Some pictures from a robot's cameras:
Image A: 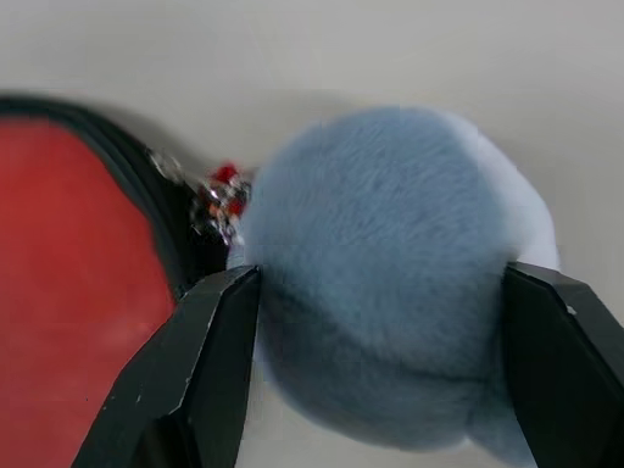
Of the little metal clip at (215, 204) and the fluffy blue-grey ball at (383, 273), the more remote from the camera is the little metal clip.
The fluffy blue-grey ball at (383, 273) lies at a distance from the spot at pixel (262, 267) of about 24mm.
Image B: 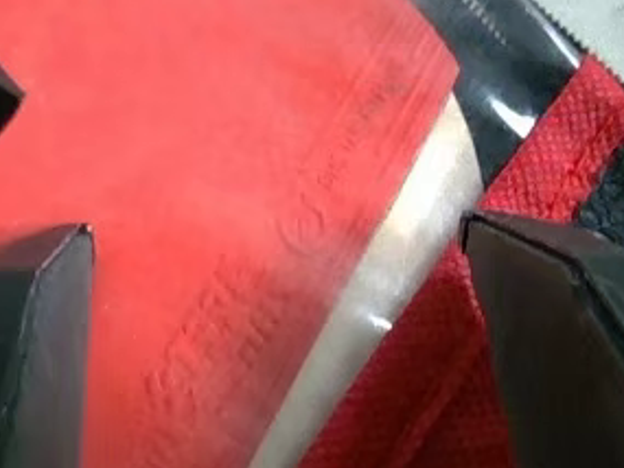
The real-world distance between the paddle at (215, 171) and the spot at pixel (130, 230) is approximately 15mm.
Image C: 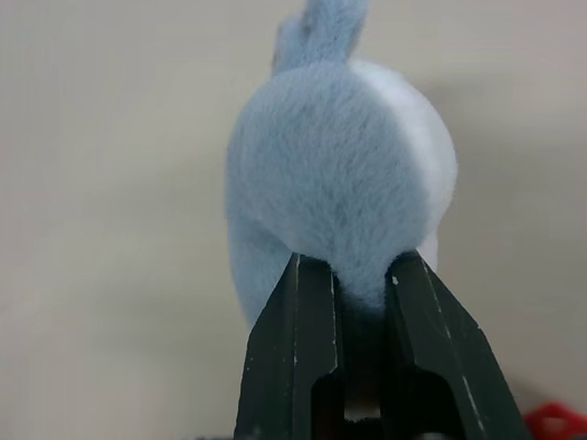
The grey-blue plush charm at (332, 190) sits 74mm from the camera.
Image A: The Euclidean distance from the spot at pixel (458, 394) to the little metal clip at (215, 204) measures 82mm.
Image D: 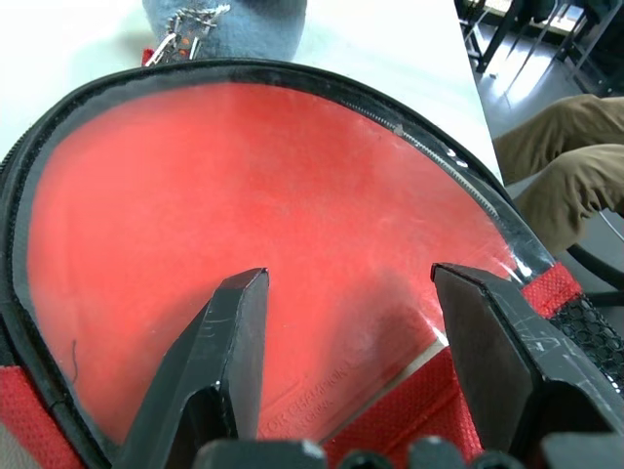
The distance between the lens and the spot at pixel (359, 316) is 118mm.
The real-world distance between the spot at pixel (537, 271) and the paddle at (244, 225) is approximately 96mm.
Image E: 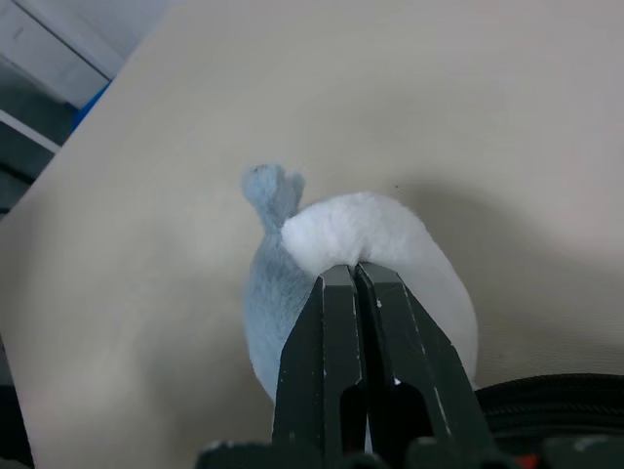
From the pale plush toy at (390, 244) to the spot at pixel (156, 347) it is 175mm.
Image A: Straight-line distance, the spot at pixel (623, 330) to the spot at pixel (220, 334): 59mm.
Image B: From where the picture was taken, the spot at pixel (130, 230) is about 113mm away.
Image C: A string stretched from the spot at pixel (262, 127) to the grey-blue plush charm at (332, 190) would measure 19mm.
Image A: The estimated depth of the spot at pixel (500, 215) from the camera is 90mm.
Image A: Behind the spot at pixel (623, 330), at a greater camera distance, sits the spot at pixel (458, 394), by 20mm.
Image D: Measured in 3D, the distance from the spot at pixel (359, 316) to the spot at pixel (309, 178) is 62mm.
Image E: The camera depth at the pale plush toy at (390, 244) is 99mm.
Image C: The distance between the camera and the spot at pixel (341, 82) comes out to 78mm.
